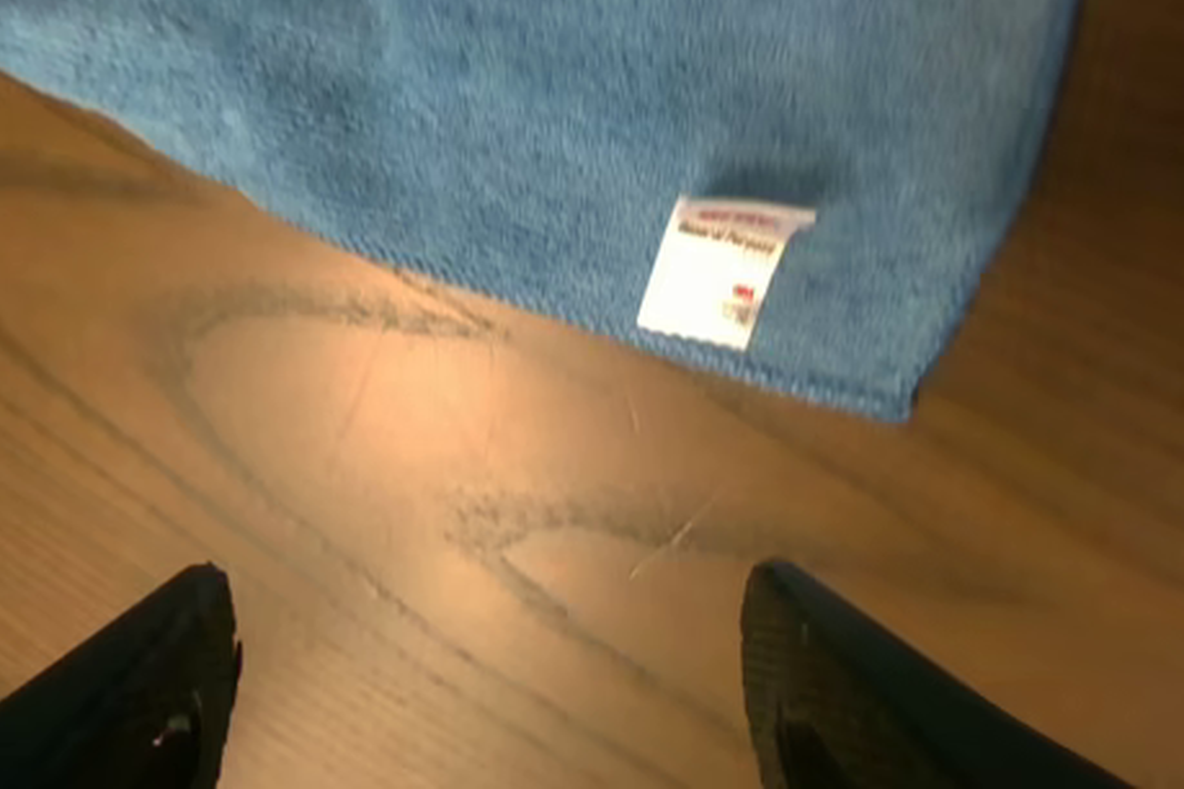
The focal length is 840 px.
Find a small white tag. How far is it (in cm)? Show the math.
Pixel: (728, 233)
Opposite edges: (702, 339), (747, 202)
Size in the image = sqrt((747 - 702)^2 + (339 - 202)^2) = 144 px
Actual size ≈ 2.7 cm
Distance = focal length * actual size / size in the image = 840 * 2.7 / 144 = 15.8 cm
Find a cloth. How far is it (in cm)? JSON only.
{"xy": [470, 52], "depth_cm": 16.4}
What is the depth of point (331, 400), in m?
0.200
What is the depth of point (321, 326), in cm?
19.6
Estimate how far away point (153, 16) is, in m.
0.183
